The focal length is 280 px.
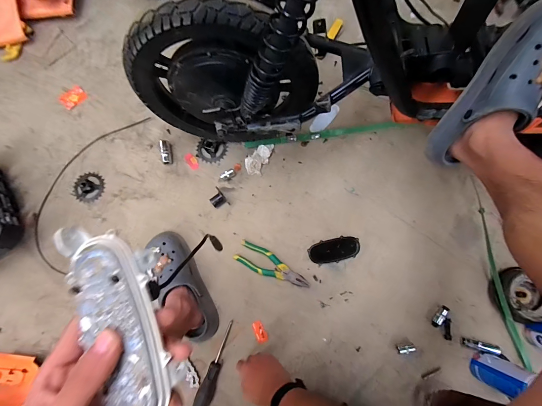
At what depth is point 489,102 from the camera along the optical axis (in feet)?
1.41

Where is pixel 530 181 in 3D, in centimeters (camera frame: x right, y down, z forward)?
(31.7, -2.6, 33.8)

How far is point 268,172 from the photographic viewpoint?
762 millimetres

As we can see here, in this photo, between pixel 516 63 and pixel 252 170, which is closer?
pixel 516 63

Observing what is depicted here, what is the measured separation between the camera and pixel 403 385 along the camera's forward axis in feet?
2.12

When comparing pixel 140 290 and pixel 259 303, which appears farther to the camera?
pixel 259 303

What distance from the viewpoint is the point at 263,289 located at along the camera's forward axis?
0.69m

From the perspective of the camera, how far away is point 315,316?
67.8 centimetres

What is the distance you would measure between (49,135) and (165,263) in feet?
1.81

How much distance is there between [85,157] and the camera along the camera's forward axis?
784mm

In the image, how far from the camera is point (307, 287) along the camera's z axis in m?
0.69

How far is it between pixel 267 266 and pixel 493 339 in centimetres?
56.4

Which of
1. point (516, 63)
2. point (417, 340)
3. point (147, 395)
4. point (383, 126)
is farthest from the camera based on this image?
point (383, 126)

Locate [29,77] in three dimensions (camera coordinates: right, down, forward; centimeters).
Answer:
(-73.5, -38.4, 84.4)

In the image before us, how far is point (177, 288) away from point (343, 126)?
627 millimetres

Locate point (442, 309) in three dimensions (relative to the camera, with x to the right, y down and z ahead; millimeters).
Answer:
(416, 260, 673)

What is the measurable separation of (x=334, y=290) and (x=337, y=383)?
21.3cm

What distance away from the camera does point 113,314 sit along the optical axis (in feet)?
0.60

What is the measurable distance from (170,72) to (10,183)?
0.61 metres

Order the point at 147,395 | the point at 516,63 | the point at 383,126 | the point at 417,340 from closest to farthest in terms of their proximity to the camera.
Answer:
the point at 147,395 < the point at 516,63 < the point at 417,340 < the point at 383,126

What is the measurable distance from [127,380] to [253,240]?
1.803 feet

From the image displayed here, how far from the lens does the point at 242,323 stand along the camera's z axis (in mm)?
678

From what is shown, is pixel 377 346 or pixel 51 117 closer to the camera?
pixel 377 346
